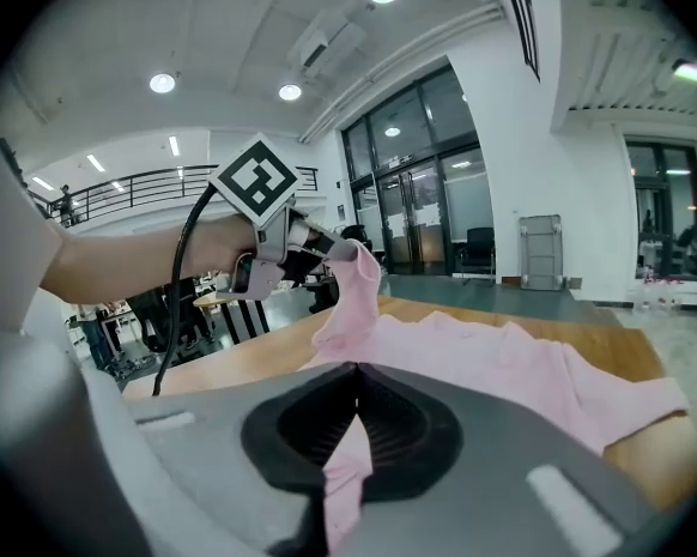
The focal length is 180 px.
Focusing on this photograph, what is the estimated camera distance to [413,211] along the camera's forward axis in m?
3.820

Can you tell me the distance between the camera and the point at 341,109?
3803mm

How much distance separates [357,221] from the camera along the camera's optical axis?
522.7 cm

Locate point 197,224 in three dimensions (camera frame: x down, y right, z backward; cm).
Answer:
(-5.2, -15.0, -14.6)

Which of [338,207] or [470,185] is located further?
[338,207]

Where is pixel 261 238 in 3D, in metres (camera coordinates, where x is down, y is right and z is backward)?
(-0.037, -0.081, -0.159)

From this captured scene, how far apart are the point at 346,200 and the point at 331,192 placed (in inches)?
29.27

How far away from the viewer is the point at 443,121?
2.678m

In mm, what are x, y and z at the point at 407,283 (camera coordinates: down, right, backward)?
(107, 1275, -3765)

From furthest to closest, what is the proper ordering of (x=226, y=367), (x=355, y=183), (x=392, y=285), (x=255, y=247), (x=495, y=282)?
1. (x=355, y=183)
2. (x=392, y=285)
3. (x=495, y=282)
4. (x=226, y=367)
5. (x=255, y=247)

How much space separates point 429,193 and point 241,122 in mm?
5477

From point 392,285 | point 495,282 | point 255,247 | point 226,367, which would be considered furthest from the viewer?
point 392,285

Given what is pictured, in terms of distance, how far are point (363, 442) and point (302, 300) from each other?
12.686ft

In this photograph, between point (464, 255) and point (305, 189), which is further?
point (305, 189)

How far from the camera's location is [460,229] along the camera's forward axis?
3170 mm

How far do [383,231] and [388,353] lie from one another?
4.477m

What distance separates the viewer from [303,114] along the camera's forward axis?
15.197 ft

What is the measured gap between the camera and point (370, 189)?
458.4cm

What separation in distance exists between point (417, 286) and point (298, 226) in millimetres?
3529

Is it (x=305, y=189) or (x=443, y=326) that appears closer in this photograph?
(x=443, y=326)

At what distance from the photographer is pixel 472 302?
7.363 ft

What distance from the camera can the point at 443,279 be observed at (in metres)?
3.431

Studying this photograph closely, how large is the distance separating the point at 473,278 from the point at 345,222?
3655 mm
